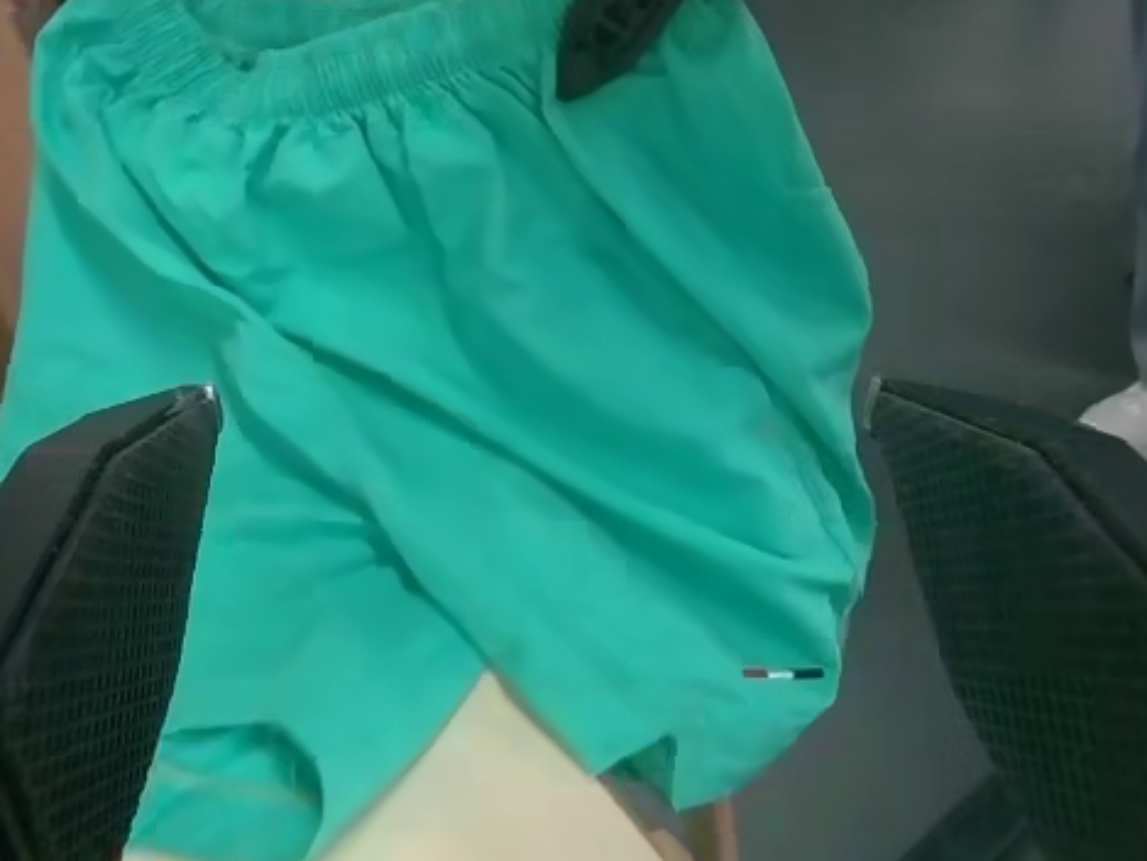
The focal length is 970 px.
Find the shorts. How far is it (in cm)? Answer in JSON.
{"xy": [470, 353], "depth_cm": 37.8}
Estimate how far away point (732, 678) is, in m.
0.323
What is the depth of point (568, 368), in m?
0.365
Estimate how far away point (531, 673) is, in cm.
30.8
